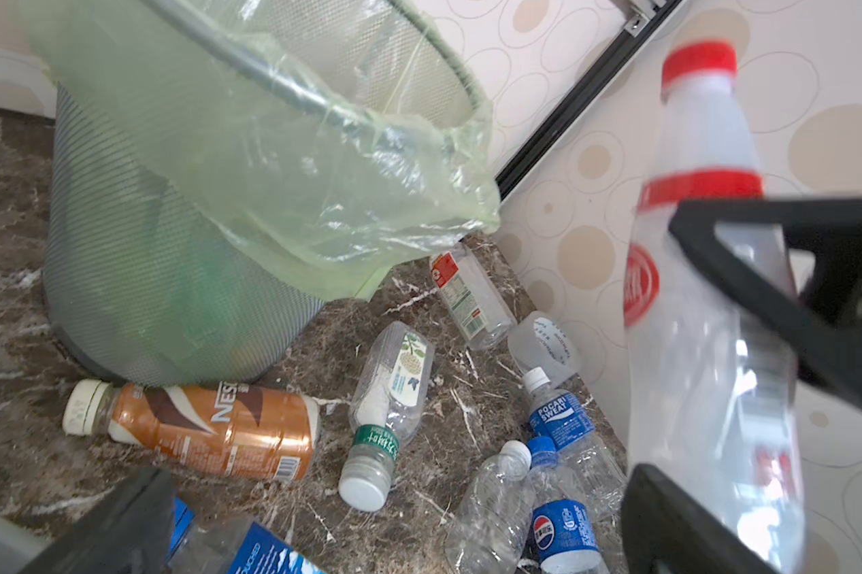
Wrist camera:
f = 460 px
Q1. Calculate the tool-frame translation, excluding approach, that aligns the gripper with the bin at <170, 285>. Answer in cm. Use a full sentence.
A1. The in-plane displacement from the gripper axis to the bin at <170, 285> amounts to 13.0 cm left and 5.9 cm down.

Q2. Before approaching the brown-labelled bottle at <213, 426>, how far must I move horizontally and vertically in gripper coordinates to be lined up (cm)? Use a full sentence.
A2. The sideways and vertical offset from the gripper's axis to the brown-labelled bottle at <213, 426> is 12.0 cm left and 16.1 cm down.

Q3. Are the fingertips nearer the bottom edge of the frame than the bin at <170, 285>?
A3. Yes.

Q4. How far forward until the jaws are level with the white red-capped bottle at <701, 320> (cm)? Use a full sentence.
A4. The approach depth from the fingertips to the white red-capped bottle at <701, 320> is about 7.9 cm.

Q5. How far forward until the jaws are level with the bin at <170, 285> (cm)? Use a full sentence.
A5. The approach depth from the fingertips to the bin at <170, 285> is about 16.9 cm.

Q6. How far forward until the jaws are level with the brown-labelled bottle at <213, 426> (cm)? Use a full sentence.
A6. The approach depth from the fingertips to the brown-labelled bottle at <213, 426> is about 16.3 cm.

